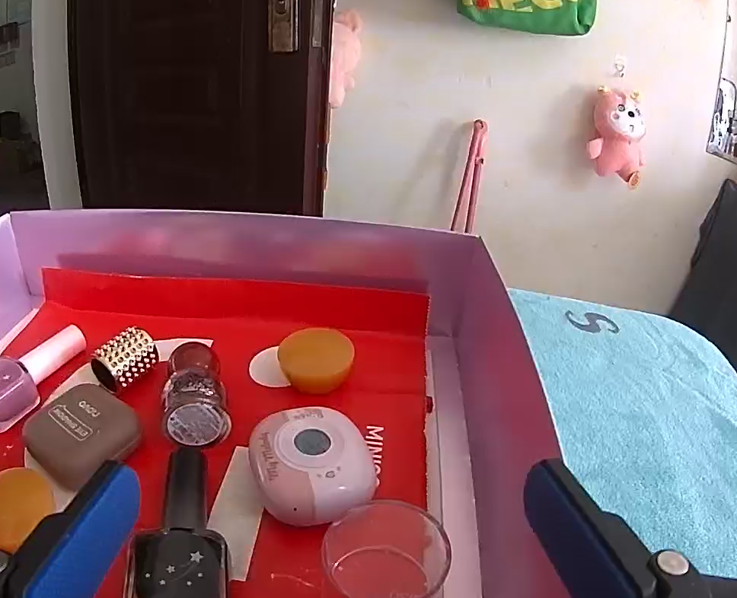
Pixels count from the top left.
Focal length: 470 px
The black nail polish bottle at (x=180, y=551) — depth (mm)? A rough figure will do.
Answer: I'd estimate 123 millimeters.
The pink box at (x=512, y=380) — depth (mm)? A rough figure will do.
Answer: I'd estimate 163 millimeters.
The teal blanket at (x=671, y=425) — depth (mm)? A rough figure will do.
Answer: I'd estimate 222 millimeters.
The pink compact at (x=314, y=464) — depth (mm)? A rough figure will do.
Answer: I'd estimate 155 millimeters.
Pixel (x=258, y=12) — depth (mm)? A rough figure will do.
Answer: I'd estimate 743 millimeters.
